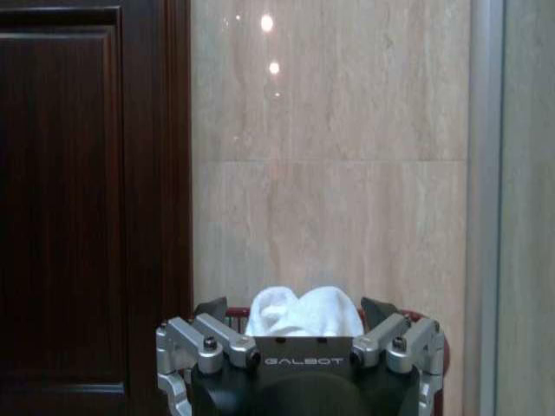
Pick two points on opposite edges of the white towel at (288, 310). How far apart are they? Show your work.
Real size ≈ 16.5 cm
Edge pixels: (251, 310), (357, 311)
Apparent size = sqrt((357 - 251)^2 + (311 - 310)^2) = 106 px
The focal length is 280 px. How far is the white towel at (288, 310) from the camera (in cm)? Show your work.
Distance = focal length * real size / apparent size = 280 * 16.5 / 106 = 43.6 cm
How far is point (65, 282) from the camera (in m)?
0.639
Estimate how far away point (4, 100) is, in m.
0.629
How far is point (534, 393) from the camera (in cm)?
52.6
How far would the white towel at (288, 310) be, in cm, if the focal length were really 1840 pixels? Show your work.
Distance = focal length * real size / apparent size = 1840 * 16.5 / 106 = 286.4 cm
